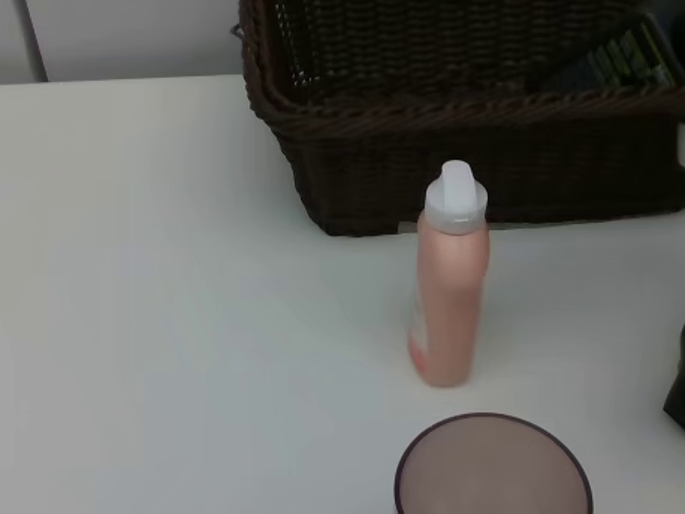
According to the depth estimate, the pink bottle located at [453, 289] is 16.5in from the camera.
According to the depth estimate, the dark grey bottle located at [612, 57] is 19.8in from the camera.
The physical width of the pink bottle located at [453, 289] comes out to 1.2in.
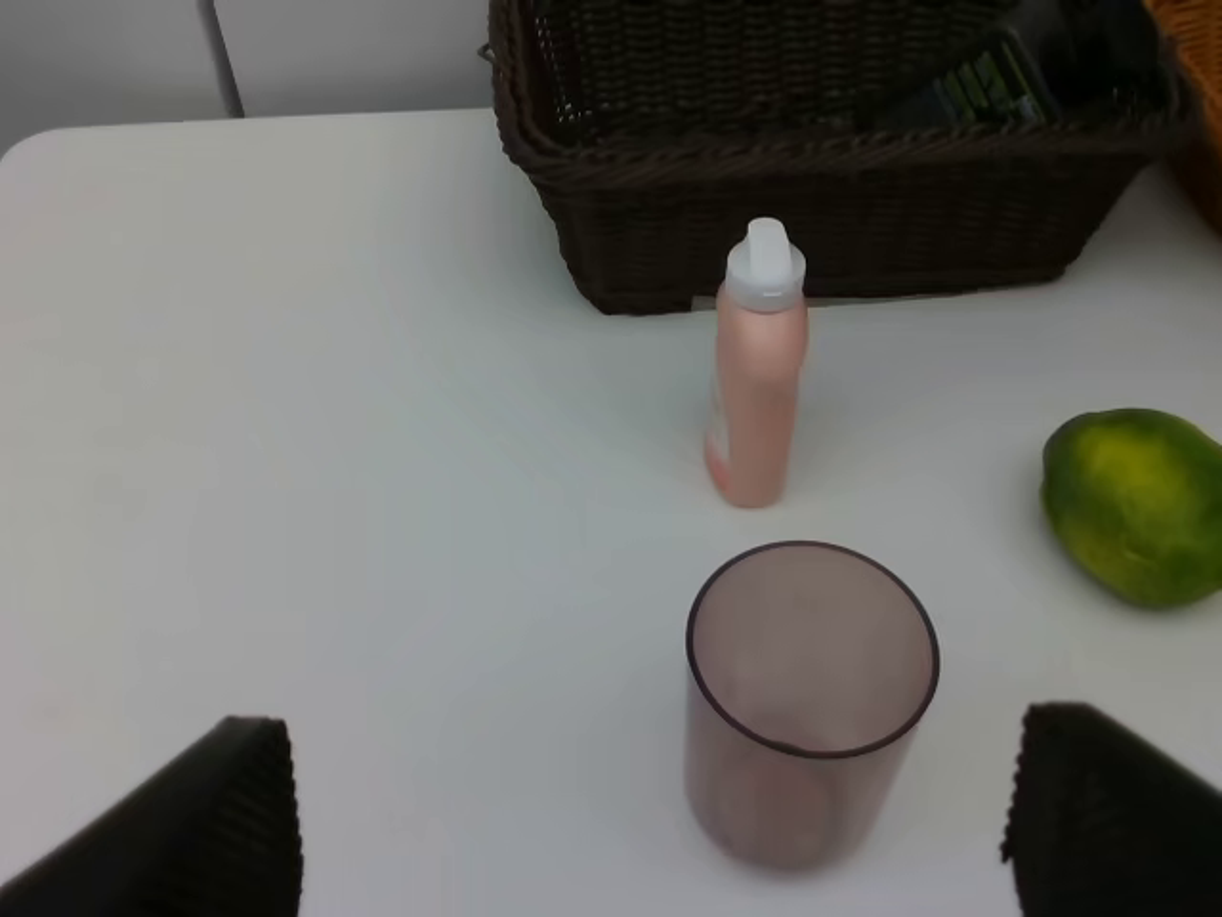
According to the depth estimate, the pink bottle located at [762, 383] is 16.5in from the camera.
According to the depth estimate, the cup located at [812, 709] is 15.3in from the camera.
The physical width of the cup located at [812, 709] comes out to 2.4in.
